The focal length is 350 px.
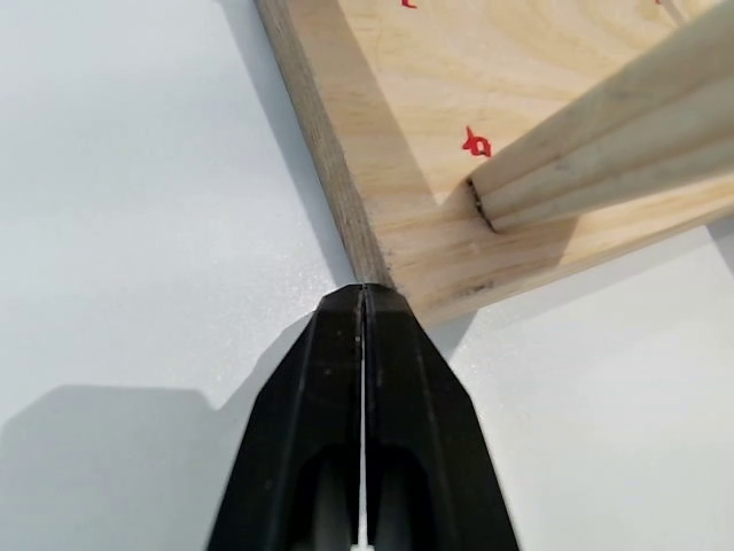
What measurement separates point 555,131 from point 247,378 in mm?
104

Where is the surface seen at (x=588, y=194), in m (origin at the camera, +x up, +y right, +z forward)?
(0.020, 0.051, 0.079)

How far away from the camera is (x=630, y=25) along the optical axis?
170mm

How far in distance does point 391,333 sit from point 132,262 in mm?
84

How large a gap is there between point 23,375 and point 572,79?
0.211 m

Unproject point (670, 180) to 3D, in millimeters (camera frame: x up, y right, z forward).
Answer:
(21, 62, 71)

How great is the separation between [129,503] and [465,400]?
0.296 ft

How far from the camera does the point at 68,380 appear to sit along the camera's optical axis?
0.093 meters

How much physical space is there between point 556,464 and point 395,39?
0.159m

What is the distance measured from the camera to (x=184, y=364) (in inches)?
3.97

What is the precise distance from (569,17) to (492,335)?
5.92 inches

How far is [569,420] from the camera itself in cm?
13.1

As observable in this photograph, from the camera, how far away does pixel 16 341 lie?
9.2 cm

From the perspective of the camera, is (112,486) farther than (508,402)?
No

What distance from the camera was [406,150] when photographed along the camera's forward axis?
0.353 ft

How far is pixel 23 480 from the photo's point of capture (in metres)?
0.085

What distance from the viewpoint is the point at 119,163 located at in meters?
0.112

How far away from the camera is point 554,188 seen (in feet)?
0.280

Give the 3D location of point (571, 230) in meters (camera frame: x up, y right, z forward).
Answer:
(0.018, 0.070, 0.118)

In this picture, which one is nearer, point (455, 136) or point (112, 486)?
point (112, 486)
